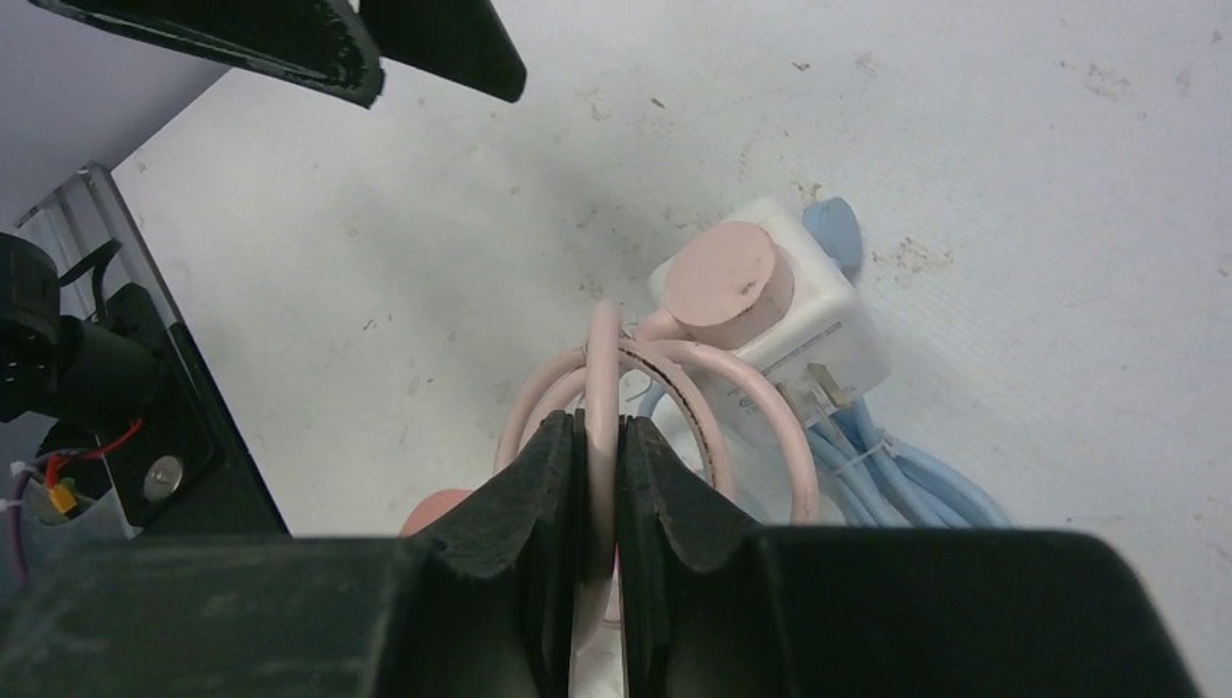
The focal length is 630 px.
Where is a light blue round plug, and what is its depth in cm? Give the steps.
Pixel: (827, 218)
Endpoints: (816, 204), (862, 258)
Size in pixels = √((862 − 816)² + (258 − 204)²) = 71 px
True size ≈ 3.8 cm
Distance from the camera = focal length × true size / size in pixels = 630 × 3.8 / 71 = 33.7 cm
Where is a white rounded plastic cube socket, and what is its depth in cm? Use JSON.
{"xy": [818, 355], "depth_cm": 19.4}
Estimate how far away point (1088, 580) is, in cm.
3.2
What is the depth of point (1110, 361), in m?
0.276
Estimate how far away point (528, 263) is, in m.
0.393
